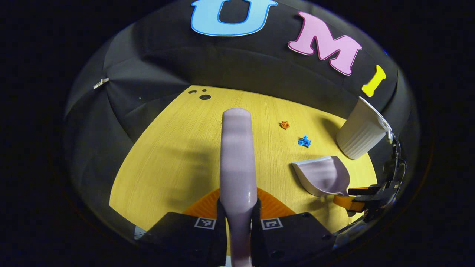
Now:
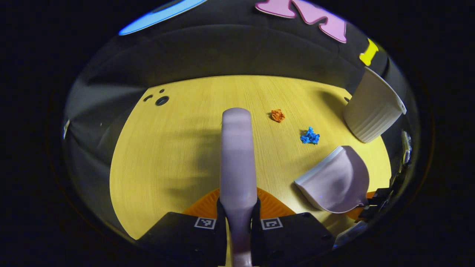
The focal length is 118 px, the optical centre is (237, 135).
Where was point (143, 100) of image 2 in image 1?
[188, 92]
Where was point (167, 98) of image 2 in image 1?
[209, 96]
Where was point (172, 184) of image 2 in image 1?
[204, 148]
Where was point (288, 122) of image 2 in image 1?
[291, 130]
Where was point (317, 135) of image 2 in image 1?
[309, 141]
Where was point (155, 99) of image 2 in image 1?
[199, 95]
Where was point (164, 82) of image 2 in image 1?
[206, 85]
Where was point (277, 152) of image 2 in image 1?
[280, 144]
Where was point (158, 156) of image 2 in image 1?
[197, 129]
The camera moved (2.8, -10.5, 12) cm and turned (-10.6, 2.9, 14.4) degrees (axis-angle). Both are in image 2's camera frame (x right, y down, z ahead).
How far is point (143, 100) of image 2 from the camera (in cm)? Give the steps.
Match in image 1: (188, 92)
Lens distortion: too large to triangulate
Depth ≈ 34.3 cm
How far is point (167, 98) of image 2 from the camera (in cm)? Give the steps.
Match in image 1: (209, 96)
Lens distortion: too large to triangulate
Depth ≈ 33.8 cm
